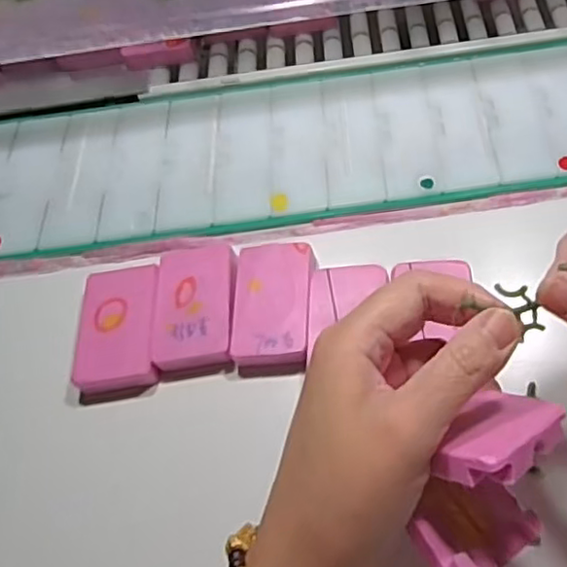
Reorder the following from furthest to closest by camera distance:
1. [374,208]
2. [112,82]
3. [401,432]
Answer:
[112,82] > [374,208] > [401,432]

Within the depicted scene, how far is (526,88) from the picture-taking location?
406 mm

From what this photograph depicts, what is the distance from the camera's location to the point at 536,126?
392 mm

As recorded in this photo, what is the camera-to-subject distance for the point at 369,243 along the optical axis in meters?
0.40

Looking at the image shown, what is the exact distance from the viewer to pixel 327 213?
0.41m

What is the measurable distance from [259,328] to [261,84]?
200 millimetres

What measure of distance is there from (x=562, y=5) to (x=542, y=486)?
358 millimetres

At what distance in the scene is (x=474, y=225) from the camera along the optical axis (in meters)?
0.39

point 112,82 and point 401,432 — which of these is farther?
point 112,82

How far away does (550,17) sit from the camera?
1.440ft

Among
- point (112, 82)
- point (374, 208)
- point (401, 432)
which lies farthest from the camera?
point (112, 82)

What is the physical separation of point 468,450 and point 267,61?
363 mm

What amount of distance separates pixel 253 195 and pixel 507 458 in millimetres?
256

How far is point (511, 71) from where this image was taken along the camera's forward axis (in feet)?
1.36

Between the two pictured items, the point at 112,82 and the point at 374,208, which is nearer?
the point at 374,208

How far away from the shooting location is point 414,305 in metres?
0.26

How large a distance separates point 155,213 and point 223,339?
11.1cm

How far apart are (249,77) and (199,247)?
0.500ft

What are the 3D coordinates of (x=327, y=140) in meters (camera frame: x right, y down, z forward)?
(0.031, -0.102, 0.428)

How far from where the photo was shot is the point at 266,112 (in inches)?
17.68

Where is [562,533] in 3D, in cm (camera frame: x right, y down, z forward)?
(13.7, 11.8, 31.4)

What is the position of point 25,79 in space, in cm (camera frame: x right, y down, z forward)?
(-20.6, -17.2, 53.1)
